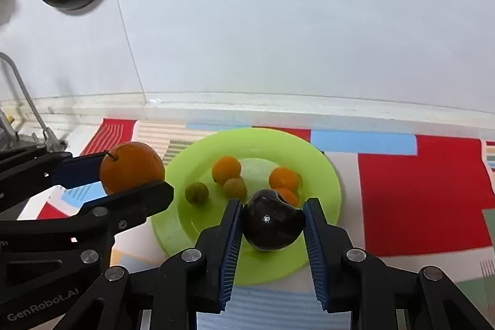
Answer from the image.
### Quick check: width of the dark plum near column 270, row 224? Round it. Spell it out.
three centimetres

### Which one is closer to the lens, the dark plum near column 270, row 224 or the plate near column 260, row 149, in this image?
the dark plum

